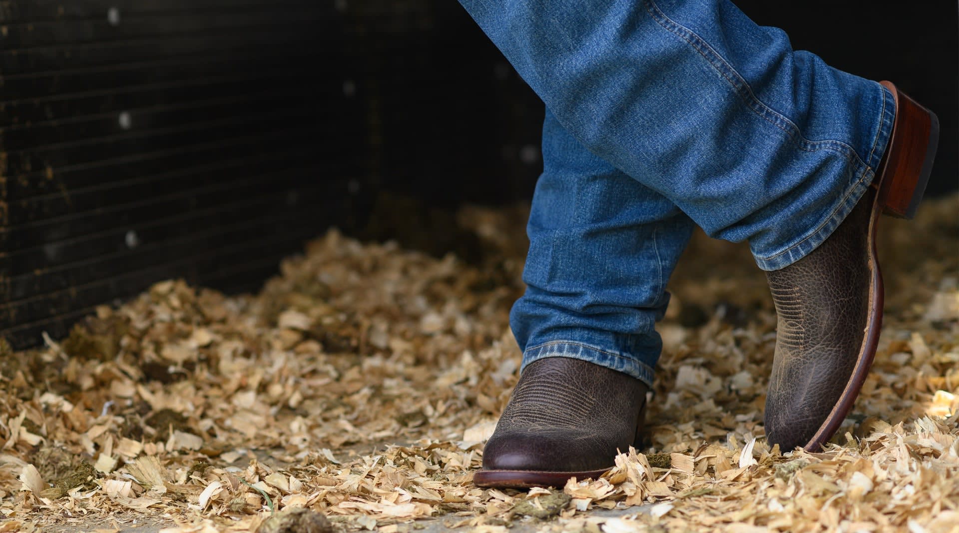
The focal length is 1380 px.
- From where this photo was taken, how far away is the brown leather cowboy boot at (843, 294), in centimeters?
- Around 103 centimeters.
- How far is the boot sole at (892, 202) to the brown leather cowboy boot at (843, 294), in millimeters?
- Close to 78 millimeters.
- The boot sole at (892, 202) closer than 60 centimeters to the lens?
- No
